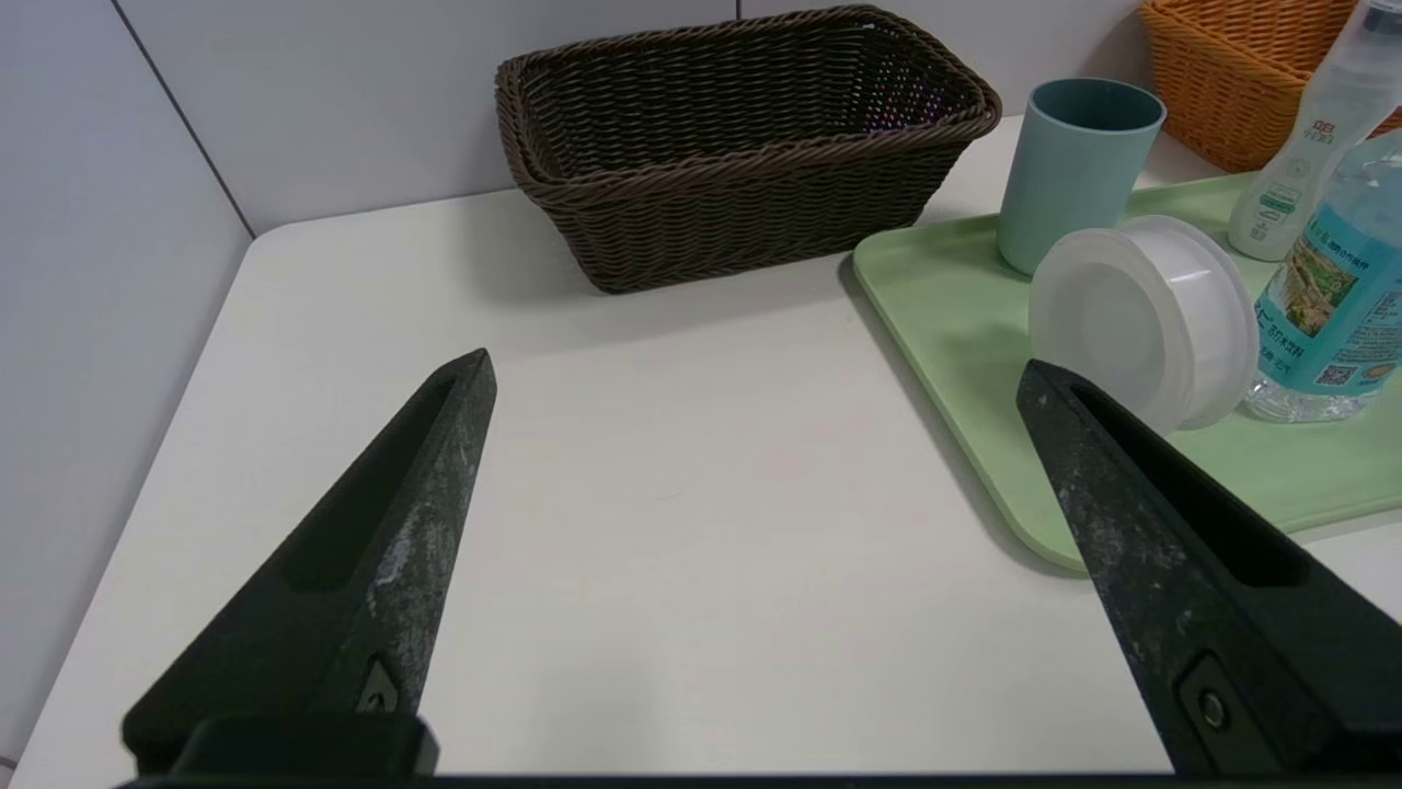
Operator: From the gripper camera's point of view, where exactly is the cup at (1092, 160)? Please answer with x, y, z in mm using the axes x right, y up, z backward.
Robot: (215, 130, -383)
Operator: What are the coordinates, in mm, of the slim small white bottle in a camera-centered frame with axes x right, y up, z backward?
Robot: (353, 168, -378)
